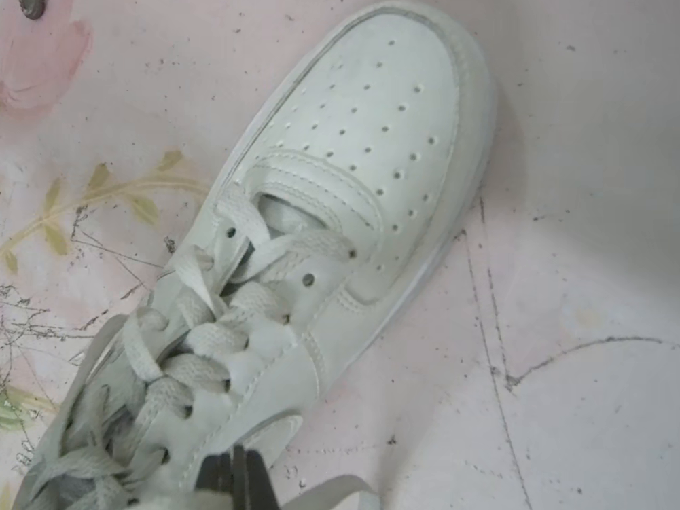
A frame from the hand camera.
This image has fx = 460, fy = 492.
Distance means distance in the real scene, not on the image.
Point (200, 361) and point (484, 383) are 11.6 cm apart.
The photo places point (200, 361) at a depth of 13.1 cm.
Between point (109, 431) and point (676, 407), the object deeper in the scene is point (676, 407).
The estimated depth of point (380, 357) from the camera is 20.9 cm.
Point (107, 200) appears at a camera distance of 25.7 cm.
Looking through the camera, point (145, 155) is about 24.8 cm away.
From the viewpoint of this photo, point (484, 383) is 19.8 cm away.
